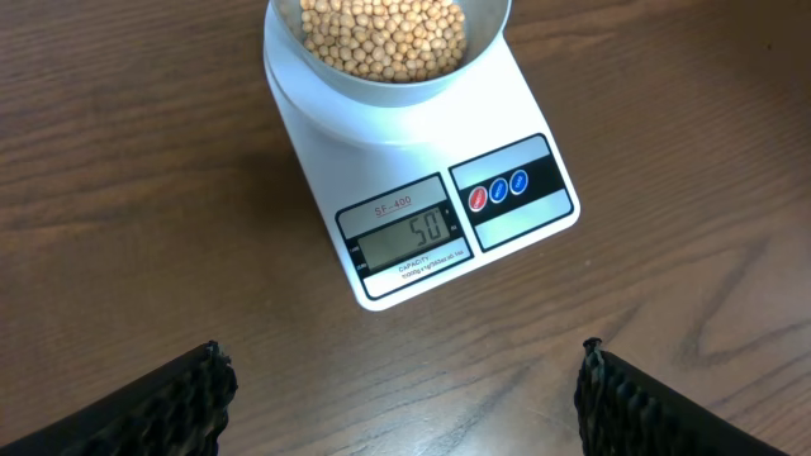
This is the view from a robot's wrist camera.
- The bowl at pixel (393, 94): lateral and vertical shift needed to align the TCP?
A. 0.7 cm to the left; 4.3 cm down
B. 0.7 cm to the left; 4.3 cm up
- B. 0.7 cm to the left; 4.3 cm up
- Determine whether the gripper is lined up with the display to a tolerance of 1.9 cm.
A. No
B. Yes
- A. No
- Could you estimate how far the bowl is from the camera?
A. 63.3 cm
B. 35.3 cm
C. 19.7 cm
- C. 19.7 cm
